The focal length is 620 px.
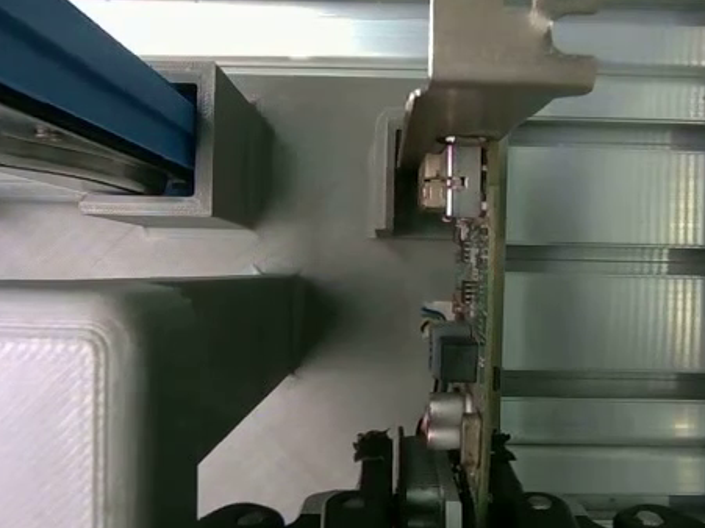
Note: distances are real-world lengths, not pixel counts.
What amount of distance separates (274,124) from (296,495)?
0.115 metres

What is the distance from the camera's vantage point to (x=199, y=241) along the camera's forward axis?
193 millimetres

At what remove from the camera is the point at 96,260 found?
19.5cm

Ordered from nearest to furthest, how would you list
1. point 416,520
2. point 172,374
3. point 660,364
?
point 172,374 < point 416,520 < point 660,364

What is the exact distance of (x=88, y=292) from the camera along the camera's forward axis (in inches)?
2.14

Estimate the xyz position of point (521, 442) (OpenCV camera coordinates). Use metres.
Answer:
(0.053, 0.057, 0.190)

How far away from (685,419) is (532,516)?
113mm

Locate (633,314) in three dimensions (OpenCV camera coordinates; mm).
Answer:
(88, 16, 186)

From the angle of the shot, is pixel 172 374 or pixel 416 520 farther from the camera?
pixel 416 520

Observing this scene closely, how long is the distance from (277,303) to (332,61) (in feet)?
0.272

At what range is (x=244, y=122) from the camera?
0.572 ft

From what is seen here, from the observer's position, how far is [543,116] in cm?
18.9

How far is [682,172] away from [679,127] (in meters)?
0.014

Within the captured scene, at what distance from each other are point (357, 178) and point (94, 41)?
9.6 cm

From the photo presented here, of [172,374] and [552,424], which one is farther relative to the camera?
[552,424]

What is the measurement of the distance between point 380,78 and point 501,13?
125 millimetres

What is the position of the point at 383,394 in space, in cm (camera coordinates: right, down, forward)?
(1.0, 4.0, 18.9)

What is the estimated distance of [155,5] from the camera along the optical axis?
0.201m

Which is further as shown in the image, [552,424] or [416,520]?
[552,424]

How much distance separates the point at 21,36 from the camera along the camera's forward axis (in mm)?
85

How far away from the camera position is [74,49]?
9.8cm

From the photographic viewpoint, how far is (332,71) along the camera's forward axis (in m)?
0.195

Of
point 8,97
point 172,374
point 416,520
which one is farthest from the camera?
point 416,520
